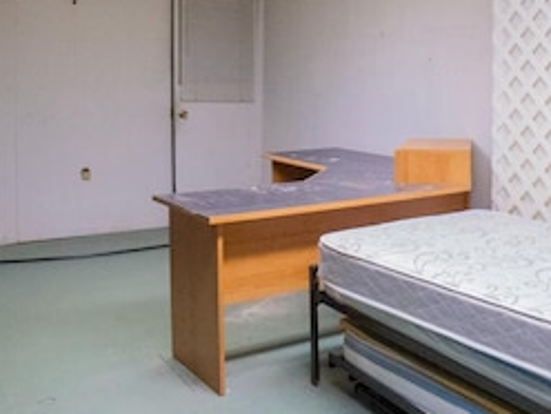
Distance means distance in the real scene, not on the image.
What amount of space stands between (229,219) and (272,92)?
3422 millimetres

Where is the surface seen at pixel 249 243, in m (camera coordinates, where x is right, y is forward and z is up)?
(-0.10, 3.24, -0.15)

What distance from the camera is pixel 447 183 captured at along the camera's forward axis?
3.63 meters

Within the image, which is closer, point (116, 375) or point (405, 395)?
point (405, 395)

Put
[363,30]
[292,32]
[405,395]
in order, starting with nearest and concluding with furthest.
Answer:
[405,395] < [363,30] < [292,32]

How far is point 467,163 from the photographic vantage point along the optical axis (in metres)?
3.63

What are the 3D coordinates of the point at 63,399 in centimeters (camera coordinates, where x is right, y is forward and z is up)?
(-80, 297, -73)

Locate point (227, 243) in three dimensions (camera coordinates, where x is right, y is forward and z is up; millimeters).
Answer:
(-191, 3176, -150)

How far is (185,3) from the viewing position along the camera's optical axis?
19.5ft

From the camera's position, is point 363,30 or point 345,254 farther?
point 363,30

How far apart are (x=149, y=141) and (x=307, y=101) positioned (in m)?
1.30

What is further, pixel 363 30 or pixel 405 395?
pixel 363 30

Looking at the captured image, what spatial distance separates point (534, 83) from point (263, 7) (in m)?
3.19

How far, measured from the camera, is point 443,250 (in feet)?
8.57

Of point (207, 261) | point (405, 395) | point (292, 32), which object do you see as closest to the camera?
point (405, 395)

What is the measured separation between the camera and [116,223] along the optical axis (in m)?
6.02

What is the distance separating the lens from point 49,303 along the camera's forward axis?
4.21m

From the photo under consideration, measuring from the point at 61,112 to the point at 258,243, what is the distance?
2972mm

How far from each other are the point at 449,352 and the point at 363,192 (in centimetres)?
119

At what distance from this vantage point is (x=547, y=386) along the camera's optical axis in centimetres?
195

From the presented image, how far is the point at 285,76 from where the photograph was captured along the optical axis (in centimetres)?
586

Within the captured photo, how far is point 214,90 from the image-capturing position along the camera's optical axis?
615cm

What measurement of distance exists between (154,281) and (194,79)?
2.03 m
